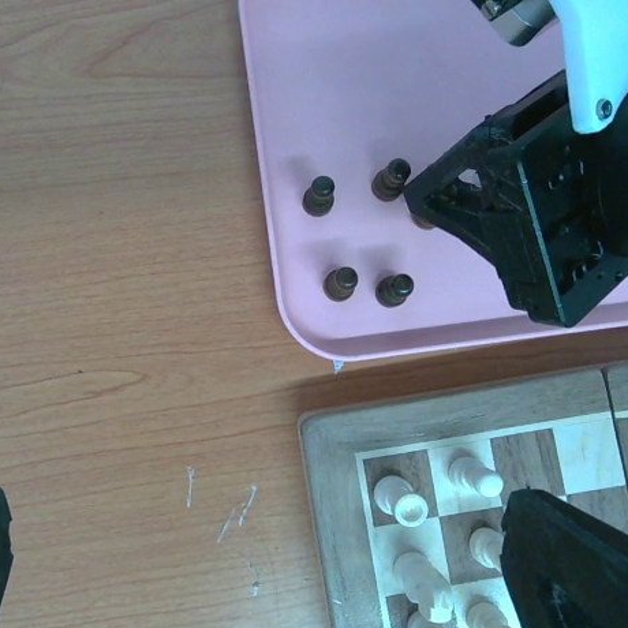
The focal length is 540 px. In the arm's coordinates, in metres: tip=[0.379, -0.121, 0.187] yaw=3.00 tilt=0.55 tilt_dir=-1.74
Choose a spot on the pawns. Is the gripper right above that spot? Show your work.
Pawns: pixel (321, 197)
Spot straight below the gripper: (250, 438)
Error right in the picture ≈ 0.032 m
Error up in the picture ≈ 0.115 m
Picture right, in the arm's axes = (cos(yaw), sin(yaw)) = (cos(3.00), sin(3.00)) = (-0.990, 0.141)
Picture up, in the arm's axes = (-sin(yaw), cos(yaw)) = (-0.141, -0.990)
Move = error right × picture right + error up × picture up = 0.032 × (-0.990, 0.141) + 0.115 × (-0.141, -0.990) = (-0.048, -0.109) m
New position = tip + move = (0.379, -0.121) + (-0.048, -0.109) = (0.331, -0.230) m
Distance to move = √((-0.048)² + (-0.109)²) = 0.119 m
Lined up (within 0.02 m)? 0.119 ≥ 0.02, so no
